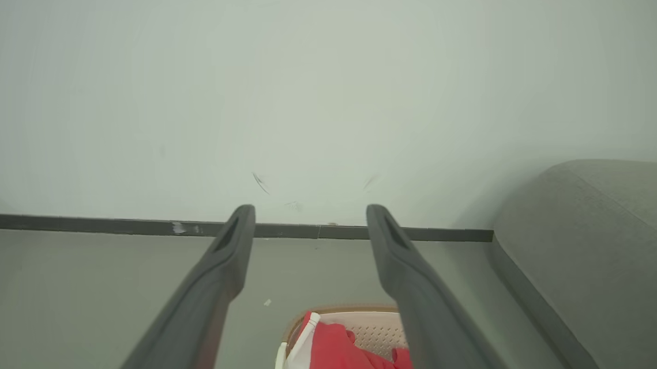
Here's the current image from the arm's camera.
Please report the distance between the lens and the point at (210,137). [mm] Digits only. 540
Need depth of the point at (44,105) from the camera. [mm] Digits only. 459
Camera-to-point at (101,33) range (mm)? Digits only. 409
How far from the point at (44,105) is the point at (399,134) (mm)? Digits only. 677
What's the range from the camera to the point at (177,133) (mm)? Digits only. 525
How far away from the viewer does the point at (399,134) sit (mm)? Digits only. 585
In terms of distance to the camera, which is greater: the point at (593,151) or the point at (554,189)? point at (593,151)
